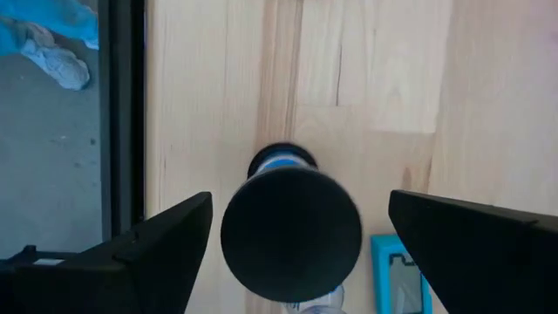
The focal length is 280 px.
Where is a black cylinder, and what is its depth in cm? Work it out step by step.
Position in the image: (290, 228)
Edge pixels: (233, 196), (356, 260)
Size in pixels = √((356 - 233)² + (260 - 196)²) = 139 px
Real size ≈ 4.4 cm
Distance = focal length · real size / size in pixels = 280 · 4.4 / 139 = 8.9 cm
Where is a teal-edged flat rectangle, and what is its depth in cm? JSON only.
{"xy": [397, 279], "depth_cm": 18.6}
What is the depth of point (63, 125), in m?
0.82
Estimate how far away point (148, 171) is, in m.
0.18
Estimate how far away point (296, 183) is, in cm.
8.7
